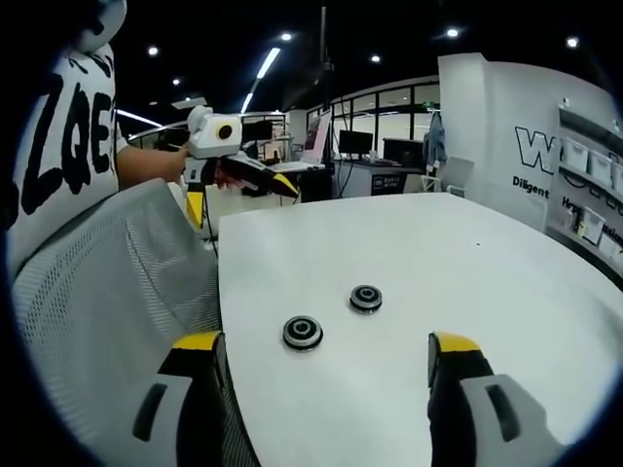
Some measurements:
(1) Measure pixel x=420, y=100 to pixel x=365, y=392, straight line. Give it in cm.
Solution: ~384.9 cm.
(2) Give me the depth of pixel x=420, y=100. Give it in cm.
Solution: ~260.5 cm.
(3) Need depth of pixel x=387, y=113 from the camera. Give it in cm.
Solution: ~325.8 cm.
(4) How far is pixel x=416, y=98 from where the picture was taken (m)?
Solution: ~2.649 m.
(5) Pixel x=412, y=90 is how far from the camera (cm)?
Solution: ~264.1 cm.
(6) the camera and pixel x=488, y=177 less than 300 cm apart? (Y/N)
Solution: Y.
